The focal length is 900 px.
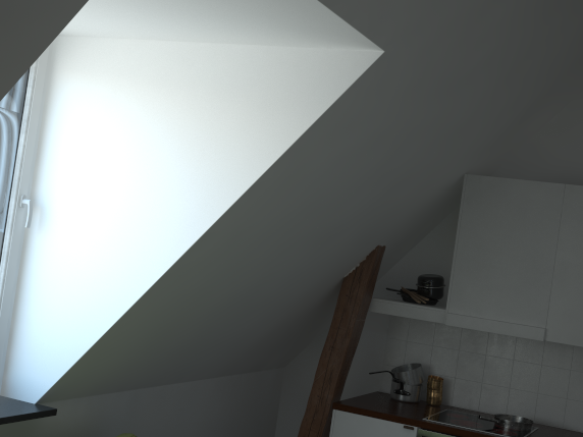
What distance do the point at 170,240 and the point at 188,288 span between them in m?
0.36

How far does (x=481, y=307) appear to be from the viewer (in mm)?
5228

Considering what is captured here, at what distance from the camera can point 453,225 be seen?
5.82m

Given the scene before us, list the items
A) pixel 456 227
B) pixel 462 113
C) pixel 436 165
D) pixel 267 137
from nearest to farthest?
pixel 267 137 → pixel 462 113 → pixel 436 165 → pixel 456 227

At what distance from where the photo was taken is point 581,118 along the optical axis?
5.52 metres

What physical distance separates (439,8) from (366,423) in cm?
263

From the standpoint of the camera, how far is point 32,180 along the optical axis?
415cm

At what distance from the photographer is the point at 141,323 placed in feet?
13.3

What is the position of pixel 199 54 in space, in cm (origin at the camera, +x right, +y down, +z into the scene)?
(-38, -69, 383)

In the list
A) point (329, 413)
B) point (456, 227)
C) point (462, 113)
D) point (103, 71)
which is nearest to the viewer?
point (103, 71)

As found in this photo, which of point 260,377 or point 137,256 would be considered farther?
point 260,377

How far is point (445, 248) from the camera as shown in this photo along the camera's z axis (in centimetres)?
583

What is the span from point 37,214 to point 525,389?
313 centimetres

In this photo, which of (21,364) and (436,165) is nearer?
(21,364)

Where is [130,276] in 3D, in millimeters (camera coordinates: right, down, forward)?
(-675, 246, 3879)

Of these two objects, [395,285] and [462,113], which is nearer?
[462,113]

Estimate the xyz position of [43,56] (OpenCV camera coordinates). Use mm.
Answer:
(-1097, -719, 4112)

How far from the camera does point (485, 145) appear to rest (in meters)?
5.17

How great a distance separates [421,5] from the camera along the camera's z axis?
3.36 meters

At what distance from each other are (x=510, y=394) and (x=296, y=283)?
1636 mm

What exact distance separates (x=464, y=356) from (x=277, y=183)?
96.6 inches

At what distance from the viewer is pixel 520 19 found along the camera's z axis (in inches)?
159

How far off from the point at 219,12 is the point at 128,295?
4.26 ft
